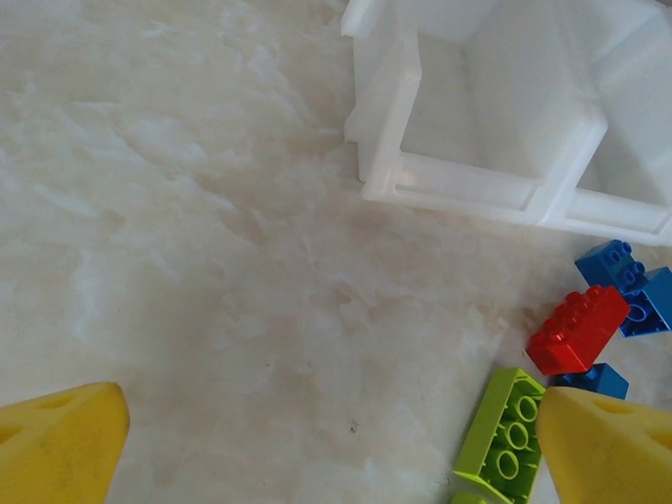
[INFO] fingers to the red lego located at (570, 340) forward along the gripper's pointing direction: 12.1cm.
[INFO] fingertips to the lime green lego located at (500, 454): Right by 8.5cm, down by 10.8cm and forward by 7.3cm.
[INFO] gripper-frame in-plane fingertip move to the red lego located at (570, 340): Right by 13.6cm and down by 7.5cm.
